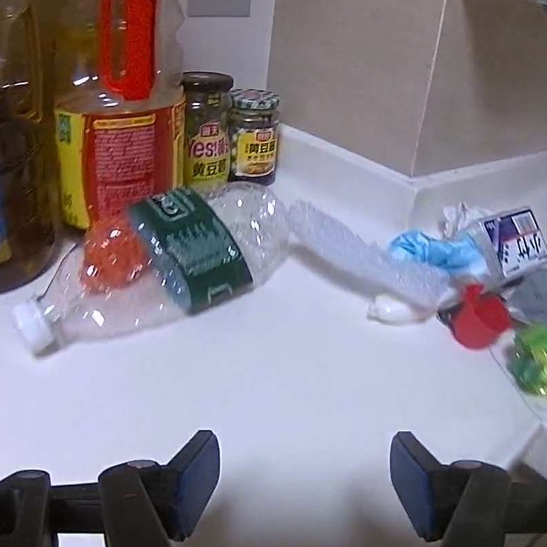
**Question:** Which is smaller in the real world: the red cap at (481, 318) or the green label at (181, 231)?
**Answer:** red cap

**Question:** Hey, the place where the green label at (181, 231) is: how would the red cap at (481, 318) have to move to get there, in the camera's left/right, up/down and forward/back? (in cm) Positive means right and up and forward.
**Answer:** (-21.3, 6.1, 0.0)

